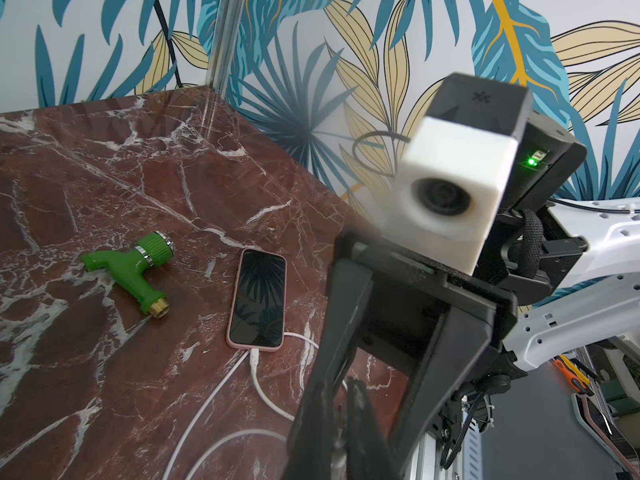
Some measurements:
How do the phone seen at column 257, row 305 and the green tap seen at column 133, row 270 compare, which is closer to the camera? the green tap
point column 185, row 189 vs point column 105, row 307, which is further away point column 185, row 189
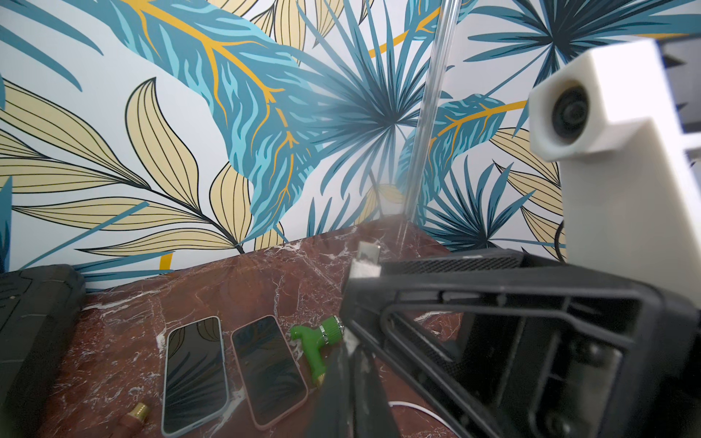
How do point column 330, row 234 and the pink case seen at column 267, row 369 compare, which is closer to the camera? the pink case seen at column 267, row 369
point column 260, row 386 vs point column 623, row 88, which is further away point column 260, row 386
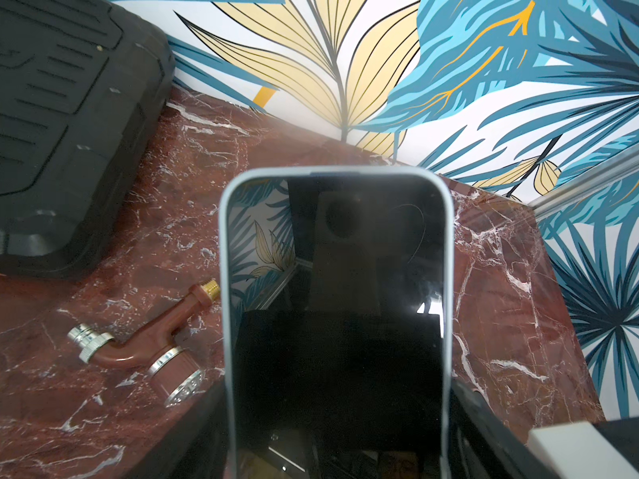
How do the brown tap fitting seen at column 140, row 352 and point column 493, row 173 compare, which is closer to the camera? the brown tap fitting seen at column 140, row 352
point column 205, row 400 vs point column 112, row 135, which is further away point column 112, row 135
